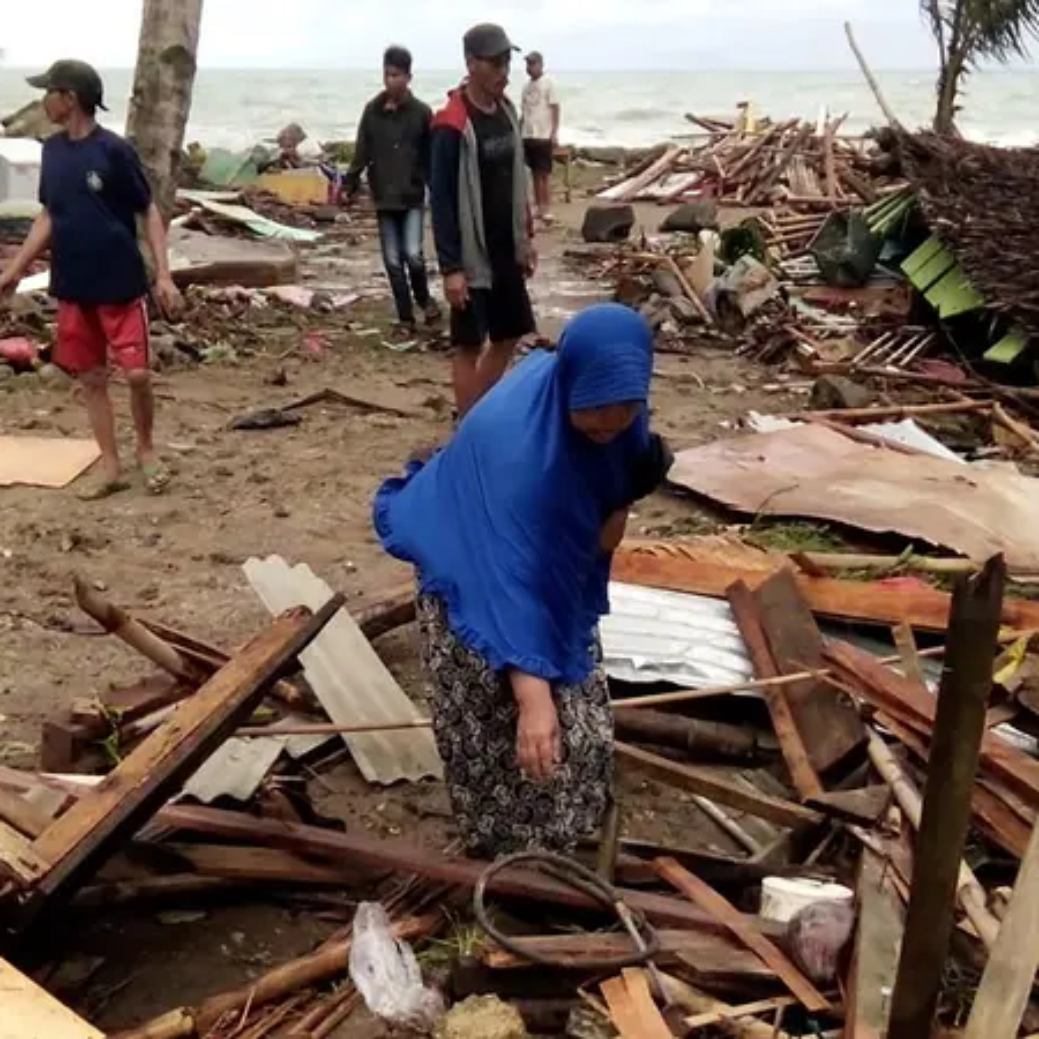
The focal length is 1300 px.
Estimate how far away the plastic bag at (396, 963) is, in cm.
315.2
